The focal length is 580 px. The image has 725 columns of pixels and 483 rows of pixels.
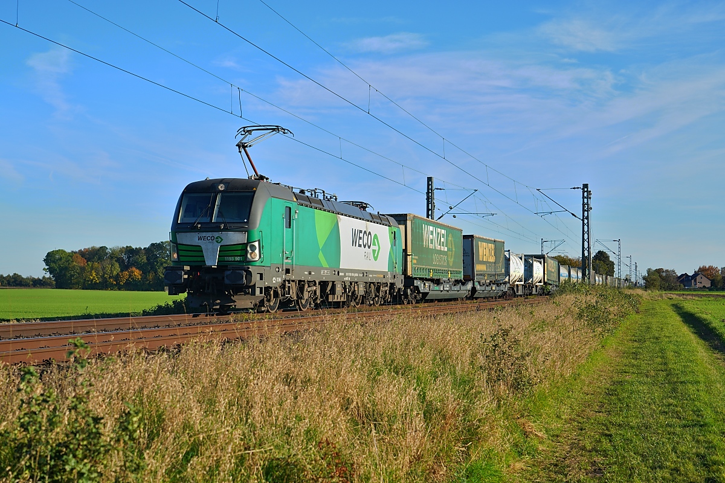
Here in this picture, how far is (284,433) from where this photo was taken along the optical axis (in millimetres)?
4910

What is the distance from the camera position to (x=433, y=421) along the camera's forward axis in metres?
6.37

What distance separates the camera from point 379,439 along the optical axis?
5.57 metres

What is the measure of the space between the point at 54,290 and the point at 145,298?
2298 cm

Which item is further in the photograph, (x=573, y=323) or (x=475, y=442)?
(x=573, y=323)

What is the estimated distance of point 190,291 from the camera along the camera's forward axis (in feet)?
54.1

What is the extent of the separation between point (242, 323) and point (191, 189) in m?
5.85

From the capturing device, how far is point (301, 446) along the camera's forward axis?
4656 mm

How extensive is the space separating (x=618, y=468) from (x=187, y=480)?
5129 millimetres

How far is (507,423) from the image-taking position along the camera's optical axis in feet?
25.1

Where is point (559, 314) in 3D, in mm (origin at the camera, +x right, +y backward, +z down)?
(6305, -18625, 2354)

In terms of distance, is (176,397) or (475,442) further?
(475,442)

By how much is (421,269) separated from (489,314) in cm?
1222

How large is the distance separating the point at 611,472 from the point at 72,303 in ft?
116

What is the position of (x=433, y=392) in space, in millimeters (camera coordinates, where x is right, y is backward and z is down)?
(858, -7023, 1830)

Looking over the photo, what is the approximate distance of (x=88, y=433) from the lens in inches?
148

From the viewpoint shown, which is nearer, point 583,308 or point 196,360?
point 196,360

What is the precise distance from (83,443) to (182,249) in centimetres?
1315

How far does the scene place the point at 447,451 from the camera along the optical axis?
20.0 ft

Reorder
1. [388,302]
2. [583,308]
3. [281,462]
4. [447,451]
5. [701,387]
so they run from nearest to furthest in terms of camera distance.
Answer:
[281,462] → [447,451] → [701,387] → [583,308] → [388,302]

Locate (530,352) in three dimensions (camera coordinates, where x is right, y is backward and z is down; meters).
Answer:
(3.04, -10.50, 2.00)

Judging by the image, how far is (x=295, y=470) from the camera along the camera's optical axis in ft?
14.7

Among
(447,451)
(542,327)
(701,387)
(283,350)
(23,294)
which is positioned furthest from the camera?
(23,294)
